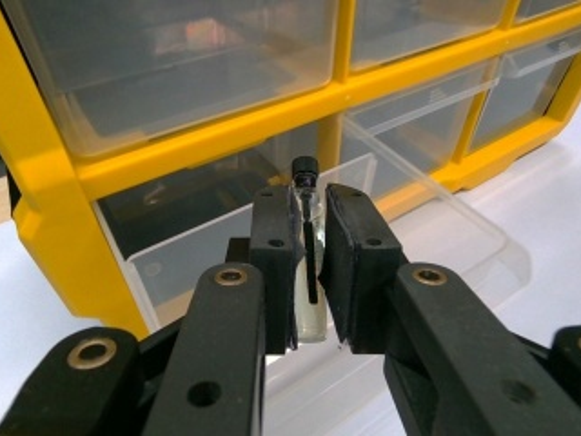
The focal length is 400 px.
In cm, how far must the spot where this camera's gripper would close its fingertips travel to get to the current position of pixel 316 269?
2.1

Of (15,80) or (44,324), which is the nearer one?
(15,80)

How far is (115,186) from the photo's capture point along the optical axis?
0.14 metres

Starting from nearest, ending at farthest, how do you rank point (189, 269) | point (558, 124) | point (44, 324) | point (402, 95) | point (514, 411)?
1. point (514, 411)
2. point (189, 269)
3. point (402, 95)
4. point (44, 324)
5. point (558, 124)

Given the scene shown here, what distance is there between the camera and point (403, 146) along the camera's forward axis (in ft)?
0.81

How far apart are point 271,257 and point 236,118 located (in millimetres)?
98

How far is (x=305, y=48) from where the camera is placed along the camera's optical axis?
6.42 inches

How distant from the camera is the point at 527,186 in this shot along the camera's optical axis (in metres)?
0.32

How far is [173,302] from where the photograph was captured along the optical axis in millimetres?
160

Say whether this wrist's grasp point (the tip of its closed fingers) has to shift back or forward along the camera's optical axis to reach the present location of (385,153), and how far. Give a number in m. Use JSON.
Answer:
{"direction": "forward", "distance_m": 0.059}

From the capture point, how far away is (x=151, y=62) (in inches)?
5.24

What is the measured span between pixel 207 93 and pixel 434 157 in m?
0.18

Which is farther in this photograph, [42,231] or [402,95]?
[402,95]

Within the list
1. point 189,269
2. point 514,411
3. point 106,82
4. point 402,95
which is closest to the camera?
point 514,411

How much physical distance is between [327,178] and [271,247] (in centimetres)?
9.4

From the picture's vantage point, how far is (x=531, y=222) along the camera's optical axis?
28.6 cm

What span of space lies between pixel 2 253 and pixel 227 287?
27.2 centimetres

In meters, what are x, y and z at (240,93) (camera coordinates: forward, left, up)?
(0.158, 0.020, 0.050)

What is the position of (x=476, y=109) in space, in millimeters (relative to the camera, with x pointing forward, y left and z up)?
(265, -124, 72)

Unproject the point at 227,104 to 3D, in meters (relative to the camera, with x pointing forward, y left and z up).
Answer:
(0.158, 0.025, 0.046)

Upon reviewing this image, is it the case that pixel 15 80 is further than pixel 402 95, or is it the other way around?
pixel 402 95

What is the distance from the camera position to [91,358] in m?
0.06

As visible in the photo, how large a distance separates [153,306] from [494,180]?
0.929 feet

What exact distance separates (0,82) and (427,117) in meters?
0.21

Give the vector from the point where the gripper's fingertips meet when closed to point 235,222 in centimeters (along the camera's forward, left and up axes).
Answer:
(4.0, 2.9, 0.6)

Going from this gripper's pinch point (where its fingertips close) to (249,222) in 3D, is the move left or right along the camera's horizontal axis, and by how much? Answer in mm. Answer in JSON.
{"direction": "left", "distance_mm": 23}

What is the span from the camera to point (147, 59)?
13.2 centimetres
